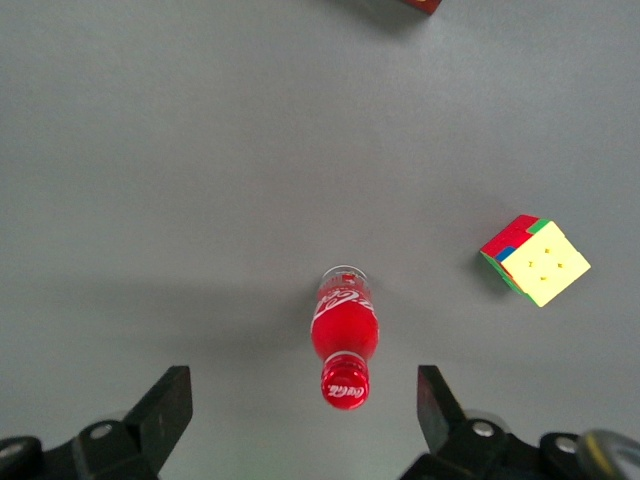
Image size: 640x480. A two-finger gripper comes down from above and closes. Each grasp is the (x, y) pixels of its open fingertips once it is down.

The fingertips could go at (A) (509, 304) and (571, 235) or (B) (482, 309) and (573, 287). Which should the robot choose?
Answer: A

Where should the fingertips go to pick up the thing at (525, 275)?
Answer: [[498, 291], [556, 218]]

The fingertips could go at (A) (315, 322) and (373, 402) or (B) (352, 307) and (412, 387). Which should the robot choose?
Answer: A

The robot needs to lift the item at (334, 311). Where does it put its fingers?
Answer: [[304, 355], [381, 349]]

